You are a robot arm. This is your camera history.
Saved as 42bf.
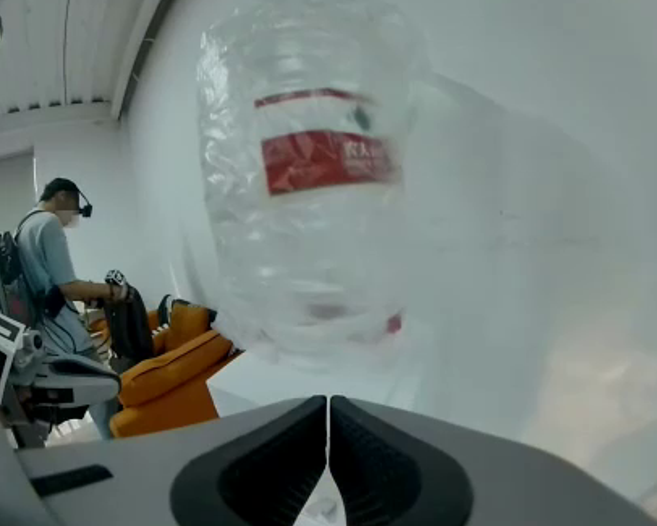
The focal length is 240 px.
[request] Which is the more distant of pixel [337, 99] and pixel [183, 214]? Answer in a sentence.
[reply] Pixel [183, 214] sits farther back.
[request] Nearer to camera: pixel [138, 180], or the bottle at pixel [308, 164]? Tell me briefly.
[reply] Going with the bottle at pixel [308, 164].
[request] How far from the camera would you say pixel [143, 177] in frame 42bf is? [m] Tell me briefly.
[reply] Depth: 1.754 m.
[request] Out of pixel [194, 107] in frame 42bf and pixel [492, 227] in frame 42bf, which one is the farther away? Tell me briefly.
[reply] Looks like pixel [194, 107] in frame 42bf.
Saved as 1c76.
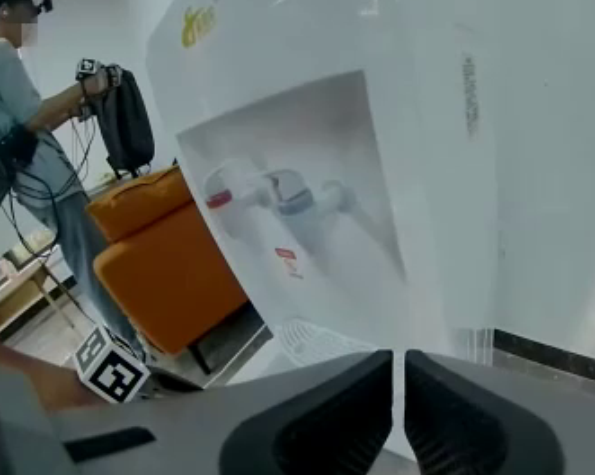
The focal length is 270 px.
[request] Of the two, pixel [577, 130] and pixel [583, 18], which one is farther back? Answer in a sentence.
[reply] Pixel [577, 130] lies farther out.
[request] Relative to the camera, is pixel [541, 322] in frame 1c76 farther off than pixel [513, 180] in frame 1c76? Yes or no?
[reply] yes
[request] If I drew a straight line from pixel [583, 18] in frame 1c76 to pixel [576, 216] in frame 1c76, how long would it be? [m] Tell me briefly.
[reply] approx 0.302 m
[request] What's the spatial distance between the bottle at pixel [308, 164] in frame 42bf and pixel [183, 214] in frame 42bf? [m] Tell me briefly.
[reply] Estimated: 1.309 m.
